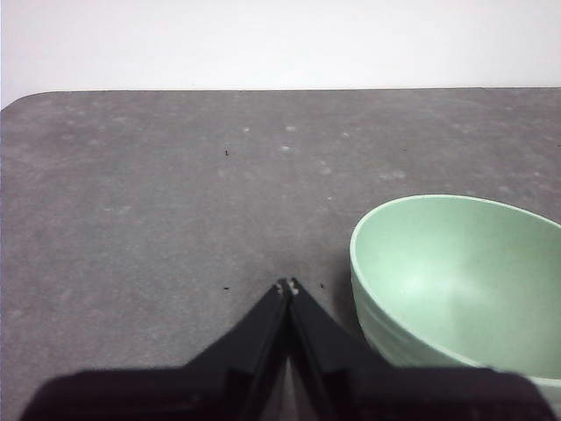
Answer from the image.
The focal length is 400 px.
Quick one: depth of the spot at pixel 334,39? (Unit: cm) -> around 73.9 cm
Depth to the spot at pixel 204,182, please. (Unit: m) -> around 0.445 m
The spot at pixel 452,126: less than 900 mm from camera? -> yep
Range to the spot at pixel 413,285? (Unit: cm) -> around 28.4 cm
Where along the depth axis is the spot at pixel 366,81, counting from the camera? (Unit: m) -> around 0.791 m
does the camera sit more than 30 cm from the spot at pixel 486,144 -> yep
